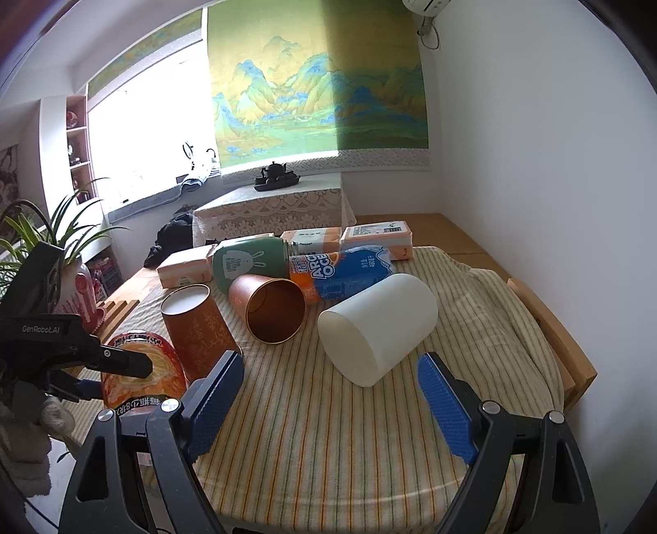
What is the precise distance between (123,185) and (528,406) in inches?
134.43

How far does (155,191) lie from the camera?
1696mm

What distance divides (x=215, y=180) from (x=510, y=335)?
191.9 centimetres

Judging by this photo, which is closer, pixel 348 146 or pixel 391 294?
pixel 391 294

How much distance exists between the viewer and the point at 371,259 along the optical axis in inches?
11.86

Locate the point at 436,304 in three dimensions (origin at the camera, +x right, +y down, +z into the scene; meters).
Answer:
(0.101, 0.019, 0.227)

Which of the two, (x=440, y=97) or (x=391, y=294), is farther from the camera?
(x=440, y=97)

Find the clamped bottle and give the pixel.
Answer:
(161,378)

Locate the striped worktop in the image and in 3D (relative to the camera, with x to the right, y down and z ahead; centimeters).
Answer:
(329, 444), at (-0.1, 12.3, 16.9)

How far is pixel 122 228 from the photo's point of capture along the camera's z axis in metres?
1.795

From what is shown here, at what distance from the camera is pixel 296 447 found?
6.60 inches

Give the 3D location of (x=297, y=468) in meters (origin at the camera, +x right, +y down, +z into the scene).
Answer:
(-0.024, 0.137, 0.152)

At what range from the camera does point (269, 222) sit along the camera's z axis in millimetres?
1085

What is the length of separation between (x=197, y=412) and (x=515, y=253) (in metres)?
1.153

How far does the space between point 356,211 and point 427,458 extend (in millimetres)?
1721

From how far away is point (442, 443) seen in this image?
153 millimetres

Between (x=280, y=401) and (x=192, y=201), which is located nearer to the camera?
(x=280, y=401)

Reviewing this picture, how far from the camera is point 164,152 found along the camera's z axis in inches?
80.29

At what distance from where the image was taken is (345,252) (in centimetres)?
31.4
